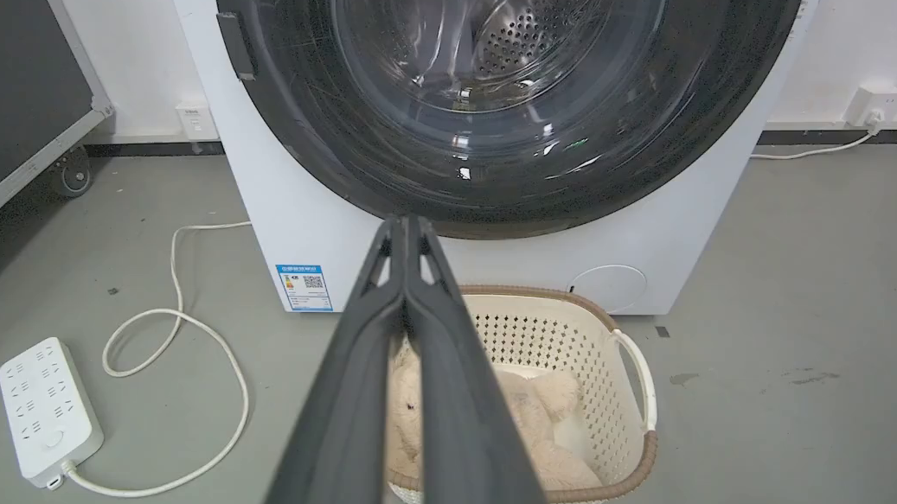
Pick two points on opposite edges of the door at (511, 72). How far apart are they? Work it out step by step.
True size ≈ 48.1 cm
Edges: (235, 72), (768, 72)
Apparent size = 768 - 235 = 533 px
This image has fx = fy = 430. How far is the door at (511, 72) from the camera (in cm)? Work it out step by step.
Distance from the camera = focal length × true size / apparent size = 430 × 48.1 / 533 = 38.8 cm
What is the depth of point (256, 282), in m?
0.79
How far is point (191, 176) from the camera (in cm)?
111.0
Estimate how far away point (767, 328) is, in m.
0.66
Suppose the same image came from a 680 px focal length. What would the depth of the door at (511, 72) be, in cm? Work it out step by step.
Distance from the camera = focal length × true size / apparent size = 680 × 48.1 / 533 = 61.4 cm
